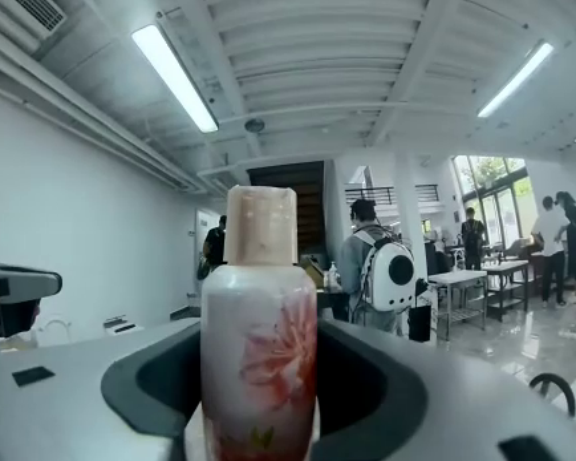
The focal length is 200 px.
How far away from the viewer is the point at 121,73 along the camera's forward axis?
1.109 m

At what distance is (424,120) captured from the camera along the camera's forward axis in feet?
7.526

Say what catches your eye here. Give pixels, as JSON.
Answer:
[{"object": "bottle", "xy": [258, 366]}]

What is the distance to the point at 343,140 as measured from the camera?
2.659 m

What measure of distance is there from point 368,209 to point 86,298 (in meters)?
2.811

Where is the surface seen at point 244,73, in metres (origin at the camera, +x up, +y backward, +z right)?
(1.429, -1.490, -0.363)

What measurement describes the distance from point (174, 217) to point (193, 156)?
3.774ft

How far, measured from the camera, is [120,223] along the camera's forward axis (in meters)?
1.995

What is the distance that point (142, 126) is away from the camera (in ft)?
6.192

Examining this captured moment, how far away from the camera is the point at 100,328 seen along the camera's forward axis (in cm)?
153.3

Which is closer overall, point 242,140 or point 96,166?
point 96,166

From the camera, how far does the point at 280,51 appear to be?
51.22 inches

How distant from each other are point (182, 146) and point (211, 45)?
178.8 centimetres

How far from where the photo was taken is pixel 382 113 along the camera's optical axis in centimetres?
210.2

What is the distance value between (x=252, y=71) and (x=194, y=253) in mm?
3409

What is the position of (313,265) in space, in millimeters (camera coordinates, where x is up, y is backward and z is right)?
(-453, -2631, 341)

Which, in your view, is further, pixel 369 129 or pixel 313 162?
pixel 313 162

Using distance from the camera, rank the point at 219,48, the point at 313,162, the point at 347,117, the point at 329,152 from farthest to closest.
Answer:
the point at 313,162
the point at 329,152
the point at 347,117
the point at 219,48
